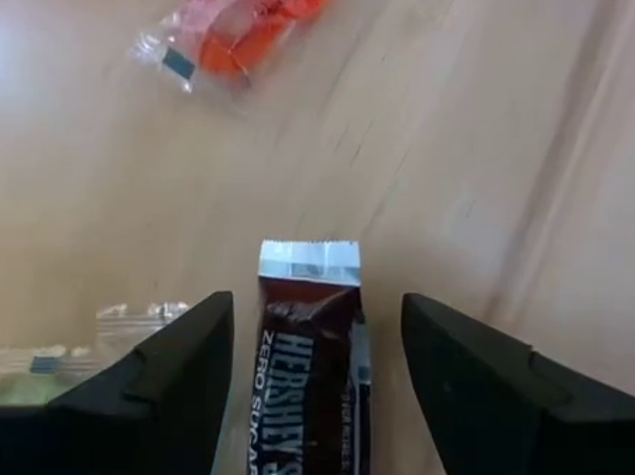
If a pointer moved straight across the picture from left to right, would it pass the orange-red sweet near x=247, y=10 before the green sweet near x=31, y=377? no
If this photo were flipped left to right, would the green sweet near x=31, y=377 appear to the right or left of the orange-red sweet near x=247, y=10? right
